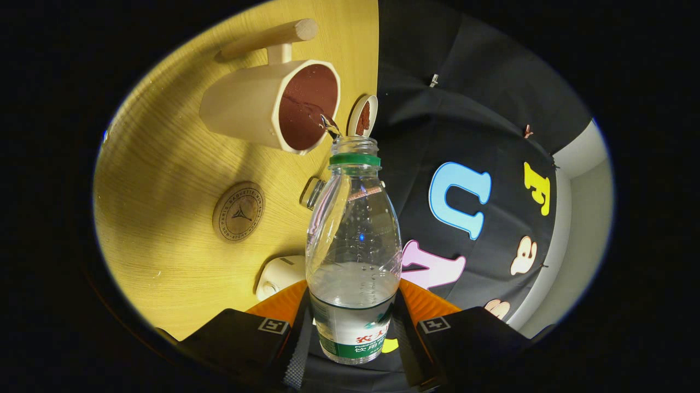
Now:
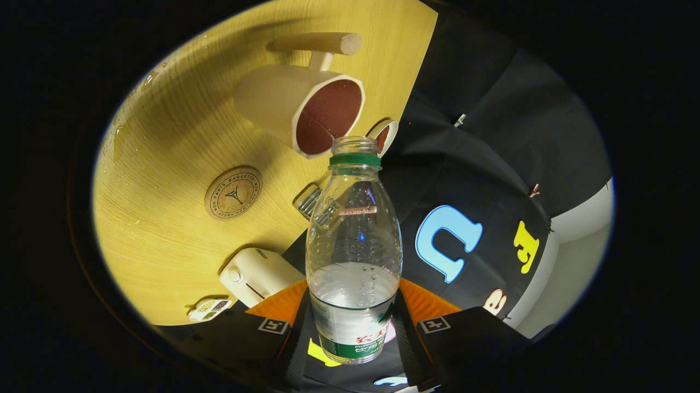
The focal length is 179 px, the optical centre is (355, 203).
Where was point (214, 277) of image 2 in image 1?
[251, 297]
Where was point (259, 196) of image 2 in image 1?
[265, 207]
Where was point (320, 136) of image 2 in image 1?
[307, 129]
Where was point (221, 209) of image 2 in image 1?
[233, 232]
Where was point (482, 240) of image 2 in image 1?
[493, 189]
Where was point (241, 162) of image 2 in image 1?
[235, 180]
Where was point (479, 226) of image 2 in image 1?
[486, 175]
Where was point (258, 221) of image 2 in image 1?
[274, 230]
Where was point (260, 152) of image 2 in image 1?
[249, 163]
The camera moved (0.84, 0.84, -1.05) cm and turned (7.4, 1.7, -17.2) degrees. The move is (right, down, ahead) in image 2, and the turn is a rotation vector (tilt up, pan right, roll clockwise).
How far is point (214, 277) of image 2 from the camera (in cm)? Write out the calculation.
Same point in image 1: (251, 297)
Lens distortion: too large to triangulate
Estimated depth ≈ 27.8 cm
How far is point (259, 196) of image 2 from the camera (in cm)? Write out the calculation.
Same point in image 1: (265, 207)
Lens distortion: too large to triangulate
Estimated depth ≈ 27.6 cm
